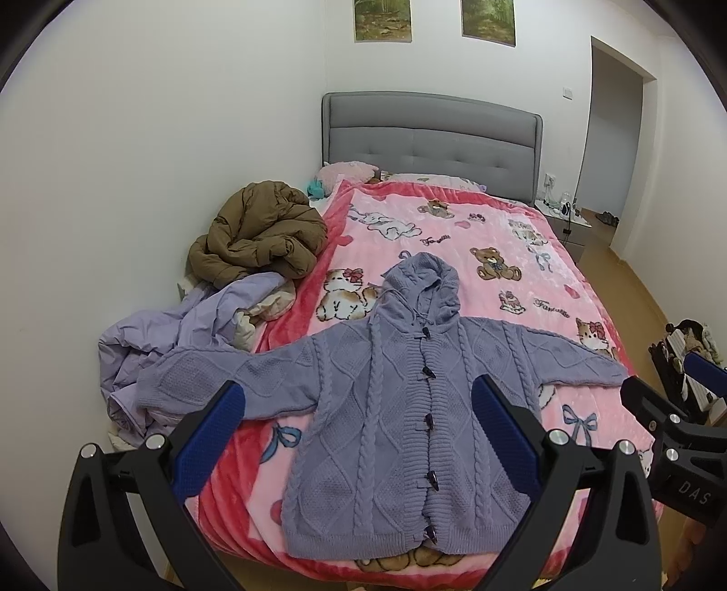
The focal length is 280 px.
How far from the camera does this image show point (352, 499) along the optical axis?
1.316ft

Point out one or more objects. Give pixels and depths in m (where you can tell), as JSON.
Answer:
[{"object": "lilac quilt", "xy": [149, 346], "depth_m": 0.460}, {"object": "purple cardigan", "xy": [391, 431], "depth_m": 0.503}, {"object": "bed", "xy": [236, 491], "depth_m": 0.403}, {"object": "brown jacket", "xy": [259, 236]}]

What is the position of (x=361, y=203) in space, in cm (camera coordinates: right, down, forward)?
(0.3, -52.7, 139.0)

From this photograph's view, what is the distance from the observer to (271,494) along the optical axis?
41.0cm

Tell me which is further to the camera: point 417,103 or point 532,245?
point 417,103

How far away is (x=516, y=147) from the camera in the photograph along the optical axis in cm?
150.3

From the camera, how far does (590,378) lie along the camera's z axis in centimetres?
54.6

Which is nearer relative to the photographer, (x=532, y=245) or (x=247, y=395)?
(x=247, y=395)

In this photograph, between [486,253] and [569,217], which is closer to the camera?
[486,253]

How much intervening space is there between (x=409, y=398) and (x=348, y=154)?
1.735 meters

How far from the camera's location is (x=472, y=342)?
67.5 cm

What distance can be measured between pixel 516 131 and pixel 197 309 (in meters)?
2.092

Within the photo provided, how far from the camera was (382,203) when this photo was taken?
1397 mm

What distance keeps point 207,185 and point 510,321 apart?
1013 mm

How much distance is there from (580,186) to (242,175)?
4149 mm

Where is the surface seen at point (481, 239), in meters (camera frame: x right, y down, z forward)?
(0.524, -0.284, 1.108)

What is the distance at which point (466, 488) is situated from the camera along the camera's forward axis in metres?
0.395

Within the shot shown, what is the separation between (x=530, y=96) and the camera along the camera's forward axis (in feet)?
4.316
